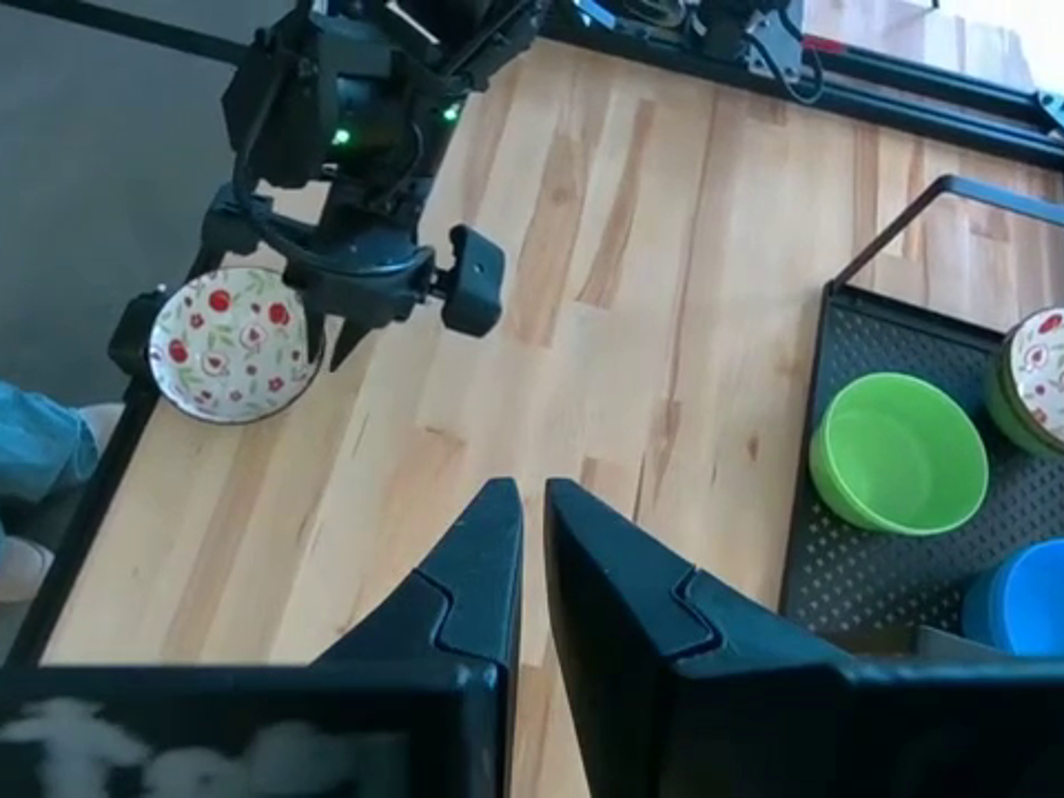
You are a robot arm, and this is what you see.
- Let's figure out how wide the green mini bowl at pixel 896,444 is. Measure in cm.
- ~12.7cm
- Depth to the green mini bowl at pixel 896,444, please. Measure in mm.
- ~559mm
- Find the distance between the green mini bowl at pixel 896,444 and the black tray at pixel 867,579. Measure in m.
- ~0.110m
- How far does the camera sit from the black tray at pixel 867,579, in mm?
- ~526mm
